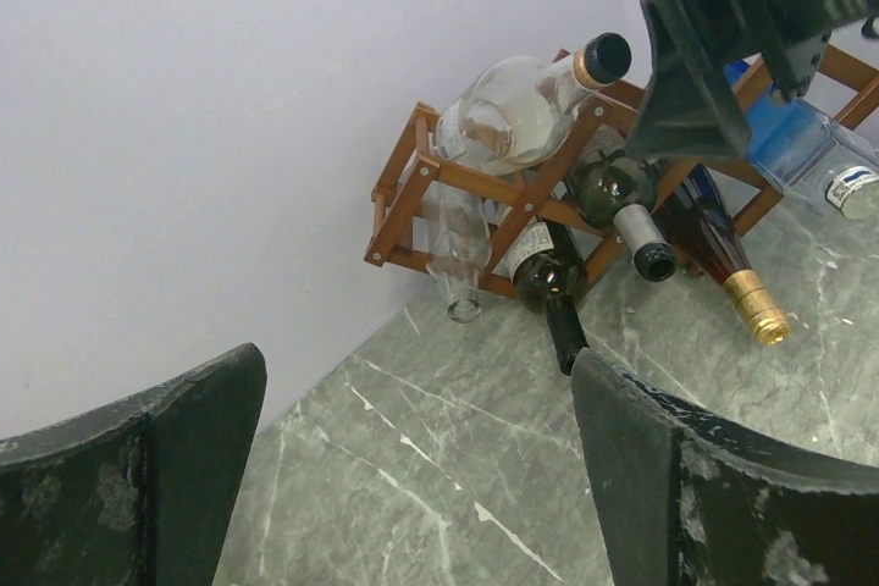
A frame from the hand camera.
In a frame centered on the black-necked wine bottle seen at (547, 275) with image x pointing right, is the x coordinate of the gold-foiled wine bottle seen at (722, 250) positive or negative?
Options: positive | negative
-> positive
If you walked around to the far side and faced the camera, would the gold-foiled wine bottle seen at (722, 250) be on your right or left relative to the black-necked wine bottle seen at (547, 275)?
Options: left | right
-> left
